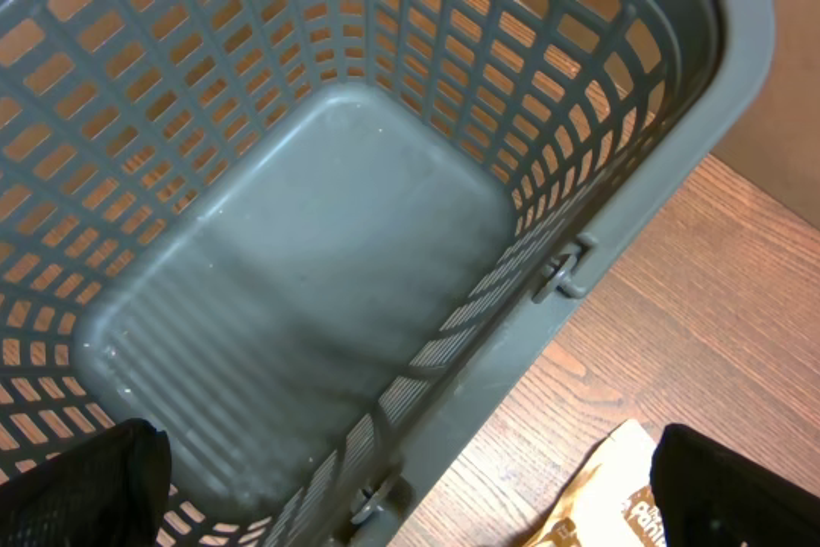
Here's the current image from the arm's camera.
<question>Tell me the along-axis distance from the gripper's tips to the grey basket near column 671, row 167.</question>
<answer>About 8.2 centimetres along the axis.</answer>
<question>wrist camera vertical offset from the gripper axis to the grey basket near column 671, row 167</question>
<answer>Approximately 3.5 centimetres up.</answer>
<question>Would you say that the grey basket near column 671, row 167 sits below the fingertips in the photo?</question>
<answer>No.</answer>
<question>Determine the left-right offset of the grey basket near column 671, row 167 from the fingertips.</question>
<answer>Roughly 8.5 centimetres right for the grey basket near column 671, row 167.</answer>
